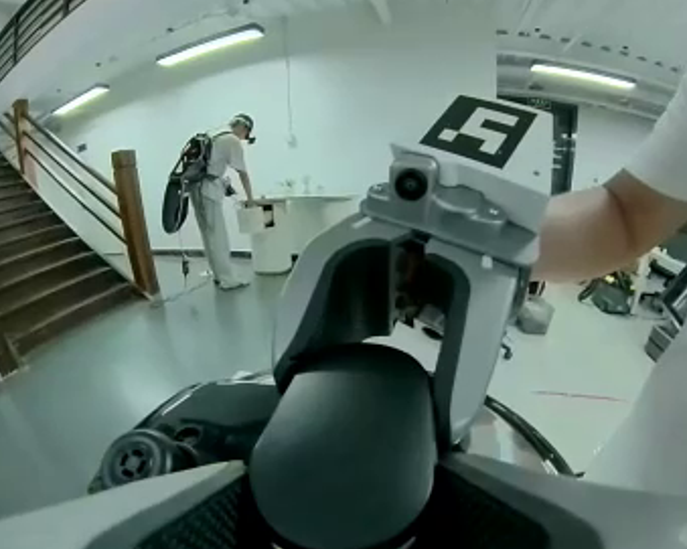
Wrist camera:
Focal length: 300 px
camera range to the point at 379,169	2.95 meters.
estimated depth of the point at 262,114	3.06 meters.
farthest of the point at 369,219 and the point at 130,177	The point at 130,177.
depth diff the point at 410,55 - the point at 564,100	-1.16 meters.
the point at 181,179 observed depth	2.43 meters.
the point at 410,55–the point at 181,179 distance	2.34 meters.
